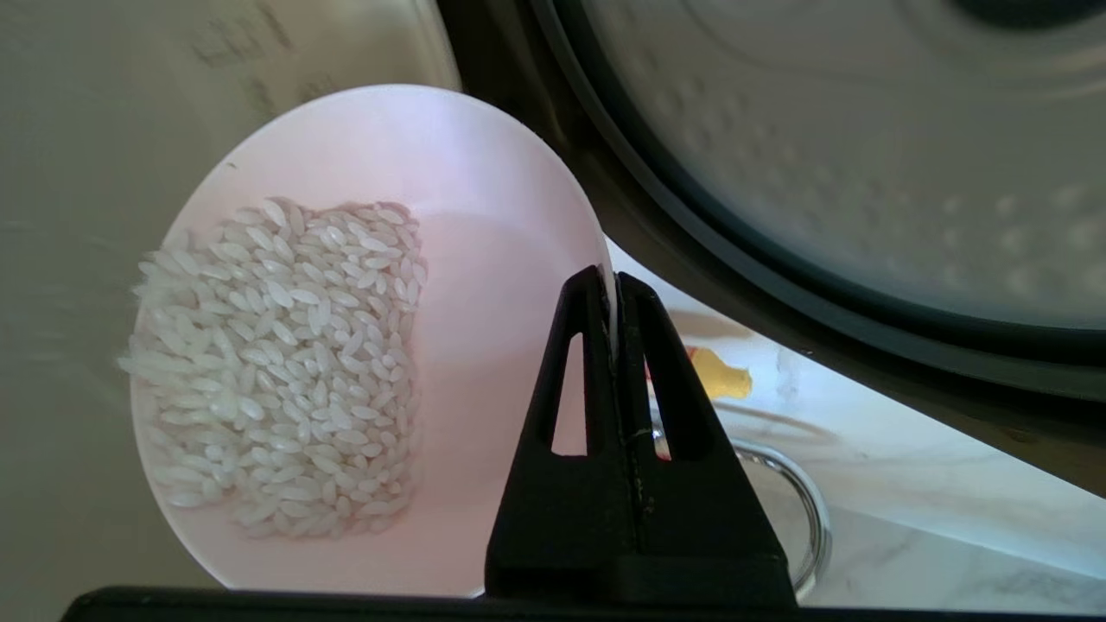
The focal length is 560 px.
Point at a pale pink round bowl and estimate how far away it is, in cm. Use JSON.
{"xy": [412, 145], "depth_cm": 16.5}
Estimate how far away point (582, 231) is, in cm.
14.7
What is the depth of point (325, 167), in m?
0.17
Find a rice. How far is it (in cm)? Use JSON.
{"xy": [266, 361], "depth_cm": 16.7}
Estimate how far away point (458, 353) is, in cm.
17.9
